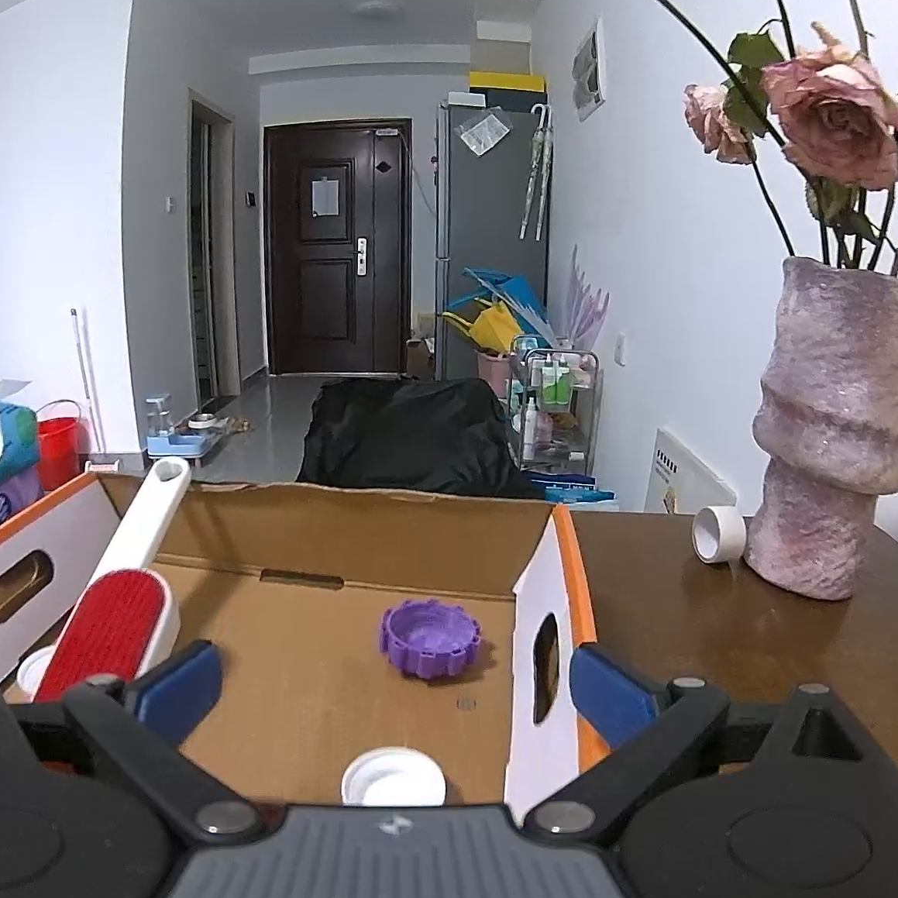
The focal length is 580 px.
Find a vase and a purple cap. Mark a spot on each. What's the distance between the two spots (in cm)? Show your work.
Vase: at (833, 432), depth ≈ 30.2 cm
Purple cap: at (431, 639), depth ≈ 29.9 cm
Offset across the image ≈ 29.8 cm
Depth offset = 30.2 − 29.9 = 0.3 cm
Total distance = √(offset across the image² + depth offset²) = √(29.8² + 0.3²) = 29.8 cm
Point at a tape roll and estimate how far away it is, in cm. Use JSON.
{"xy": [718, 534], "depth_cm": 39.0}
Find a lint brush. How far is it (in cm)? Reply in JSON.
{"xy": [110, 635], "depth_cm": 24.9}
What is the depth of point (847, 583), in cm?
34.0
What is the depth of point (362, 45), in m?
3.28
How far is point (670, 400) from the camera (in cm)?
126.7
